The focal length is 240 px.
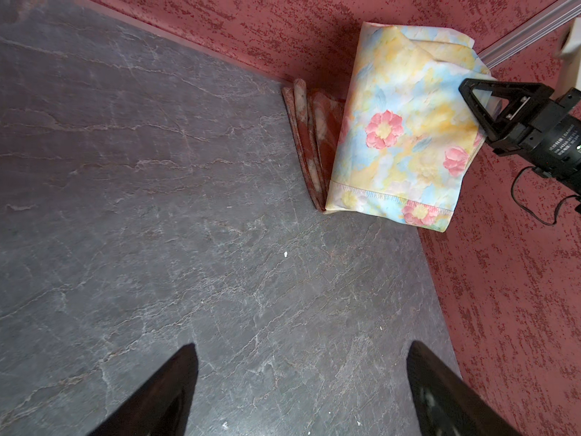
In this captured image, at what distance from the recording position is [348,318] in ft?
1.275

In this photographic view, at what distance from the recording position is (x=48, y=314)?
193mm

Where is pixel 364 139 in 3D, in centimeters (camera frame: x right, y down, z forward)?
(10.5, -10.4, 34.1)

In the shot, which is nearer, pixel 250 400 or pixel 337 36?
pixel 250 400

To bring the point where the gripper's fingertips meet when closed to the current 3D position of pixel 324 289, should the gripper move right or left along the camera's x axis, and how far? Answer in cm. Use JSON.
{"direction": "right", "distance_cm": 4.8}

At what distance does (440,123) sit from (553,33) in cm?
42.6

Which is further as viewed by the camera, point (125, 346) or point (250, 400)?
point (250, 400)

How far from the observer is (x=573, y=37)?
24.9 centimetres

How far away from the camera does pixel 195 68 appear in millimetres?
333

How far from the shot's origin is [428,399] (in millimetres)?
78

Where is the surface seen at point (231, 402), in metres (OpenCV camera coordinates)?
(-0.059, 0.174, 0.252)

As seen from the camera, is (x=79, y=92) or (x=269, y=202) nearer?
(x=79, y=92)

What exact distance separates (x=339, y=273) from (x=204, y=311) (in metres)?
0.222

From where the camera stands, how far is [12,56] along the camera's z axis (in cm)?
22.0

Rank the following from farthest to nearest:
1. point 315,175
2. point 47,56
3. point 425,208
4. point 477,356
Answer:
1. point 477,356
2. point 315,175
3. point 425,208
4. point 47,56

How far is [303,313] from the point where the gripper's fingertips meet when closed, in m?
0.253

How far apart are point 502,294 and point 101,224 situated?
2.509 ft

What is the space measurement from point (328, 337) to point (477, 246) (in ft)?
1.586

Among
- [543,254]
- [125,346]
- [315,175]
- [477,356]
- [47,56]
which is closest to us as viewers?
[125,346]

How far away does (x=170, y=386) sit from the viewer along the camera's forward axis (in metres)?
0.078

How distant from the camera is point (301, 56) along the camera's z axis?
0.427m

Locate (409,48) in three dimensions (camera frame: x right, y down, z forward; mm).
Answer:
(149, -198, 297)

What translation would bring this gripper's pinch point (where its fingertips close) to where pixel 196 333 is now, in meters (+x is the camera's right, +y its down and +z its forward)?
(-0.097, 0.057, 0.155)

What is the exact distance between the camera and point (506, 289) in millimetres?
550

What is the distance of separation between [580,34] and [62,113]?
52.3cm

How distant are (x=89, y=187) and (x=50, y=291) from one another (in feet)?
0.277

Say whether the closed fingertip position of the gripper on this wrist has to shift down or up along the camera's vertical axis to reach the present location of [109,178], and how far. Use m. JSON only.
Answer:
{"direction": "up", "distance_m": 0.085}
